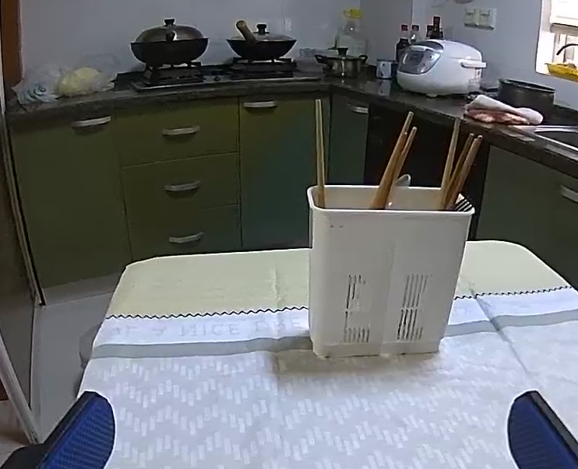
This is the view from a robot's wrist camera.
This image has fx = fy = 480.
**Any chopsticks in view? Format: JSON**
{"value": true}

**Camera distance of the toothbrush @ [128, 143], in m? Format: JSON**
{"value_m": null}

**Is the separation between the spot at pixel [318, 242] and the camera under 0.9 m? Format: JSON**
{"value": true}

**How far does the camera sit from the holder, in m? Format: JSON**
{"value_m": 0.420}

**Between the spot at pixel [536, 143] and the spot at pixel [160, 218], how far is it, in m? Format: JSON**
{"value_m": 1.379}

